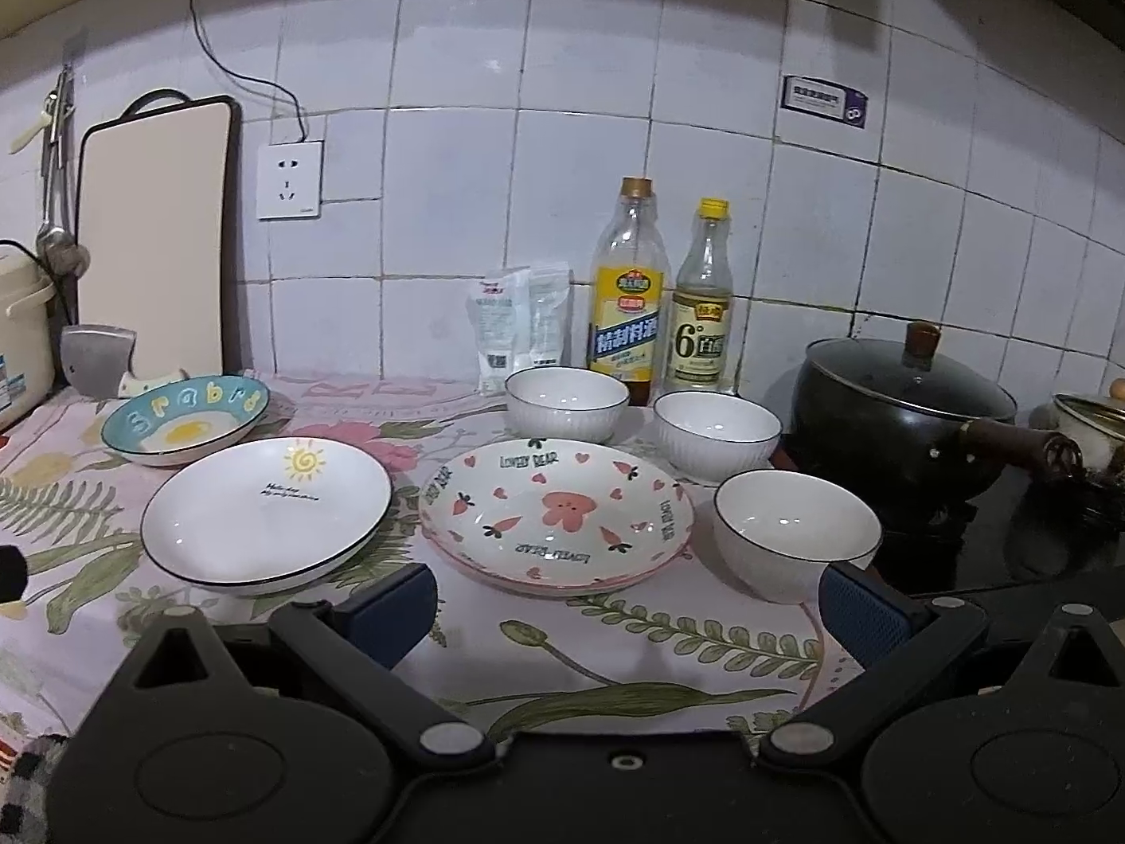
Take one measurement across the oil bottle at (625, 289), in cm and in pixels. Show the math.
True size ~ 7.7 cm
Edge pixels: (593, 286), (662, 293)
Apparent size = sqrt((662 - 593)**2 + (293 - 286)**2) = 69 px
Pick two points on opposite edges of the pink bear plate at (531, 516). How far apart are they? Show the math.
True size ~ 19.4 cm
Edge pixels: (422, 509), (691, 527)
Apparent size = sqrt((691 - 422)**2 + (527 - 509)**2) = 270 px
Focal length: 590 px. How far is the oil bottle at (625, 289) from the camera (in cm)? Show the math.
Distance = focal length * true size / apparent size = 590 * 7.7 / 69 = 65.8 cm
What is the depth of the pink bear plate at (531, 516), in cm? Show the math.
Distance = focal length * true size / apparent size = 590 * 19.4 / 270 = 42.4 cm
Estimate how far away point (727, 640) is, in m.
0.357
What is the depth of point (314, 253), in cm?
62.6
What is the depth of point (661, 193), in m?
0.658
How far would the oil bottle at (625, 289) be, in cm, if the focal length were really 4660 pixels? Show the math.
Distance = focal length * true size / apparent size = 4660 * 7.7 / 69 = 520.0 cm
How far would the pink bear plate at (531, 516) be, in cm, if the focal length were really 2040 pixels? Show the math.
Distance = focal length * true size / apparent size = 2040 * 19.4 / 270 = 146.6 cm
